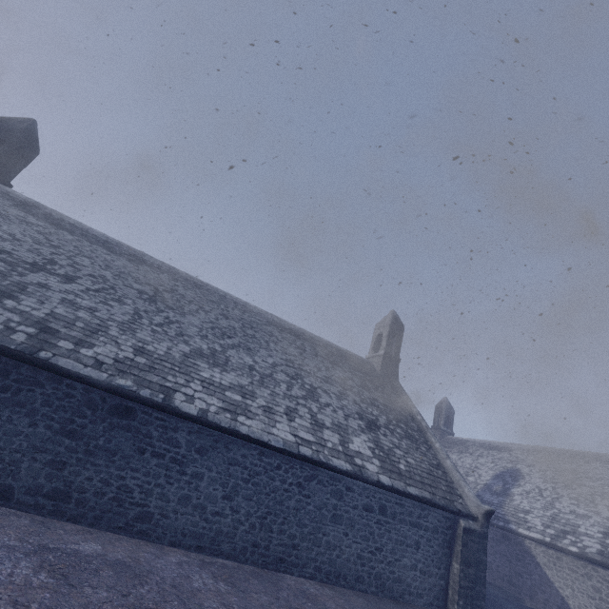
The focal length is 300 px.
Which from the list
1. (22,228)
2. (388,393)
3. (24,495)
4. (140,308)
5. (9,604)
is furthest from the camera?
(388,393)

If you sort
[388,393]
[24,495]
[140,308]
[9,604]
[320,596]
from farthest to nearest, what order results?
[388,393] > [140,308] > [320,596] > [24,495] > [9,604]

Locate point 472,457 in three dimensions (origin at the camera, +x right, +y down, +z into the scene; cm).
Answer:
(1428, 1299, 2589)

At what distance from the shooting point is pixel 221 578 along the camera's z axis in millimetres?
6711

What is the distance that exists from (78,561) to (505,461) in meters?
27.8

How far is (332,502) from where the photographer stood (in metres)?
9.20

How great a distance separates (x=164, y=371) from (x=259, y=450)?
3.63m

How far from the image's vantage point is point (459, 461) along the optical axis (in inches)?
1029

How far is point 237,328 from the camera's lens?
13.6 metres

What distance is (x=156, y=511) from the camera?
743 cm

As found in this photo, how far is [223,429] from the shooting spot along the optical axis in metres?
8.40

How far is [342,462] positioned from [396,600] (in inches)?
164

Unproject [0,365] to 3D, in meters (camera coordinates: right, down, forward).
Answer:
(-7.02, 1.42, 7.03)

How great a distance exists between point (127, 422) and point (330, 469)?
589cm

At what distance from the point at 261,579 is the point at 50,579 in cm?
456

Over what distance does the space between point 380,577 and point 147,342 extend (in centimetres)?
1011

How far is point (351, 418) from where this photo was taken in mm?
12211

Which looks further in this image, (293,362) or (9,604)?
(293,362)

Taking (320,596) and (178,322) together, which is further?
(178,322)

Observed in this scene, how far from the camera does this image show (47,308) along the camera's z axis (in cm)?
870

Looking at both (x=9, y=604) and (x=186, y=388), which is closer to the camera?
(x=9, y=604)

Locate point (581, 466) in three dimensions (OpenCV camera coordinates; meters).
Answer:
(18.35, 10.73, 20.14)

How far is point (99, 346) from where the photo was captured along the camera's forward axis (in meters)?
8.52
